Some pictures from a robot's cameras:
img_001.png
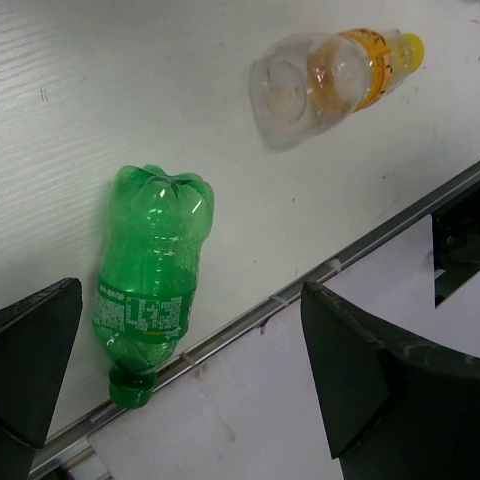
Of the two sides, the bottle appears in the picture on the left.
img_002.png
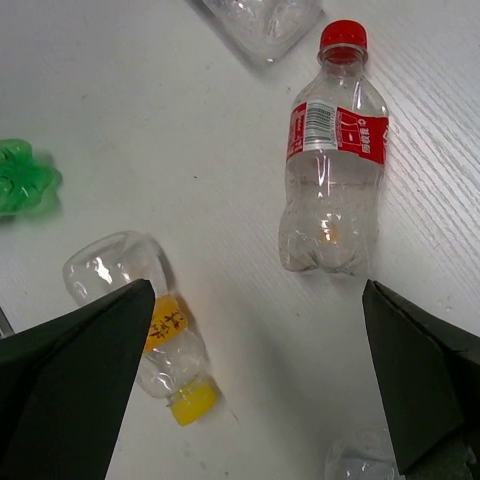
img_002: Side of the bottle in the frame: right.
